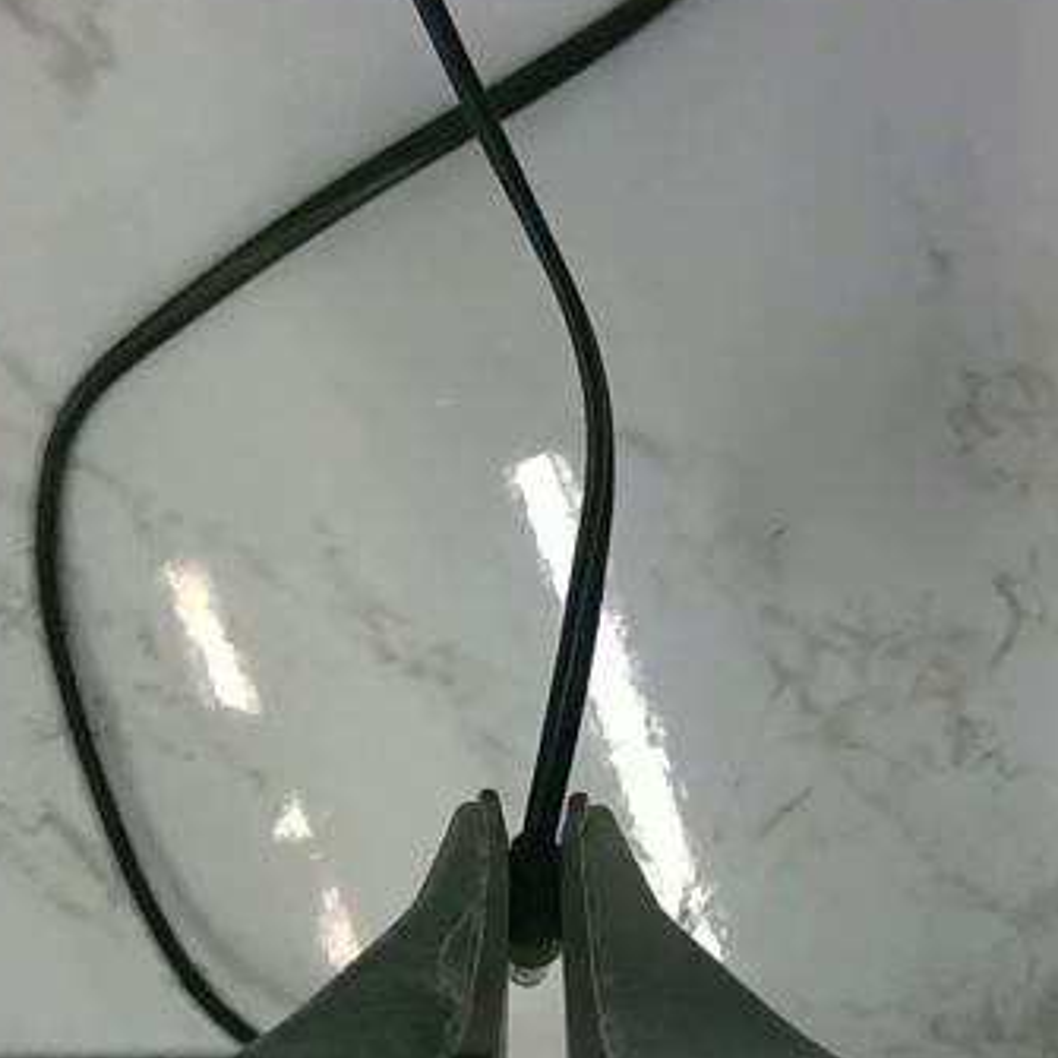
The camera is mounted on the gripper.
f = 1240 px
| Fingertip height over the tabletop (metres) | 0.06 |
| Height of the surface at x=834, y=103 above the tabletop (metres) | 0.00 |
